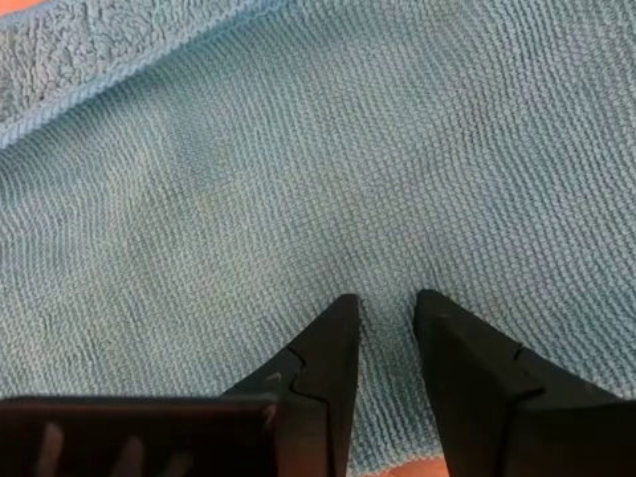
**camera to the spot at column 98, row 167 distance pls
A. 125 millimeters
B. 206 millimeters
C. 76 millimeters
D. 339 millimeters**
A.

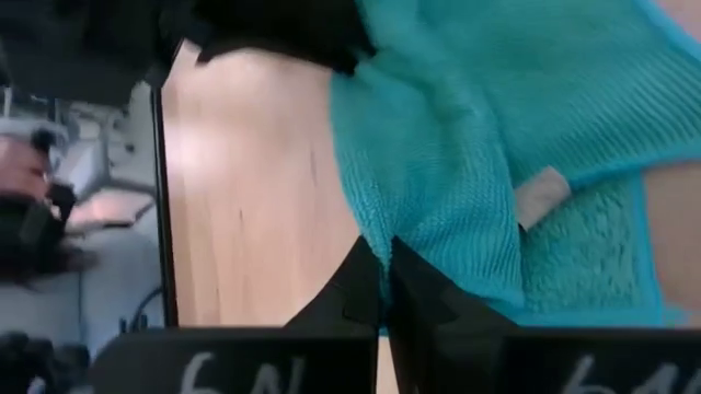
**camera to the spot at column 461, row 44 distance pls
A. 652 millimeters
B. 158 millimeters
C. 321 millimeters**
B.

